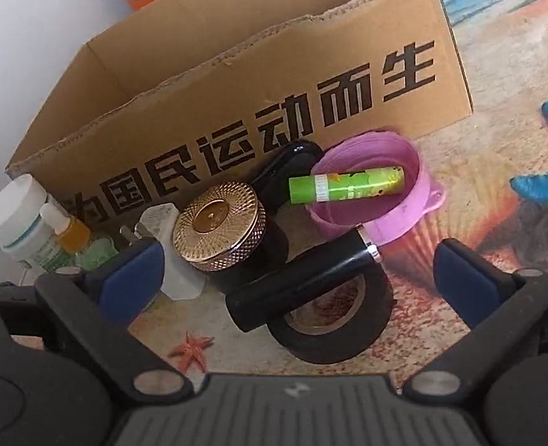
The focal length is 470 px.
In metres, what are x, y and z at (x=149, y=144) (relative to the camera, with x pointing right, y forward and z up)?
(-0.079, 0.287, 0.047)

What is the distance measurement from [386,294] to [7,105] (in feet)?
3.731

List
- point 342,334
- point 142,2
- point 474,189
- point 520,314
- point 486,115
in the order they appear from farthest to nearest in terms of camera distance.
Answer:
point 142,2
point 486,115
point 474,189
point 342,334
point 520,314

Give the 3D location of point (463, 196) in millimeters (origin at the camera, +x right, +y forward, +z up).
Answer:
(108, 254, 13)

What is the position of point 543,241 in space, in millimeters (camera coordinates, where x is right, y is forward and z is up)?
(134, 211, -14)

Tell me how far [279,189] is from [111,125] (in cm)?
11.4

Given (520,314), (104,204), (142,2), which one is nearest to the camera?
(520,314)

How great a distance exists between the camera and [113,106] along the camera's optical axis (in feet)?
1.529

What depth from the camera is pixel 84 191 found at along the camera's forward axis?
31.5cm

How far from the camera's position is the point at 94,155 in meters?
0.292

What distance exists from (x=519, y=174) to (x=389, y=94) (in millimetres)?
92

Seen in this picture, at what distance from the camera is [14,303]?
0.277 feet

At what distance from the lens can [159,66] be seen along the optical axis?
476mm

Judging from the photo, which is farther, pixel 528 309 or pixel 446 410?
pixel 528 309

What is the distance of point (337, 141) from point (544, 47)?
17.5 cm

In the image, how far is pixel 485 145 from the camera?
26.6cm

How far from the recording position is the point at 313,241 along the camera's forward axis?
289 millimetres

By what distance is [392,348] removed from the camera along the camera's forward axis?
0.221 metres

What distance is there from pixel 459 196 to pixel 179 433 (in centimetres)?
23.7

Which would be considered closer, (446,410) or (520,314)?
(446,410)

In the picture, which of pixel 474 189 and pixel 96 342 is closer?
pixel 96 342

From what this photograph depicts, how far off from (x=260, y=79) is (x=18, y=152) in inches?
7.86

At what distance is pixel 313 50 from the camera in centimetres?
24.5
